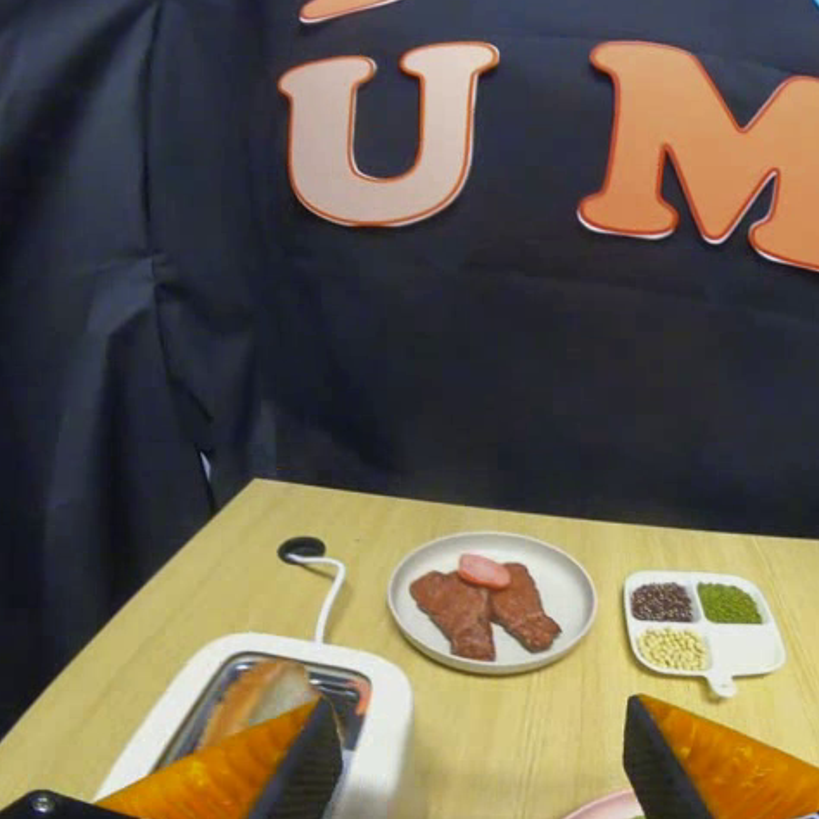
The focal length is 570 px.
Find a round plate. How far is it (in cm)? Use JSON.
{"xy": [565, 588], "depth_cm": 55.9}
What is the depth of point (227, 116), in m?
0.60
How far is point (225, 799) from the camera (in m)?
0.09
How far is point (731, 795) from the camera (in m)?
0.09
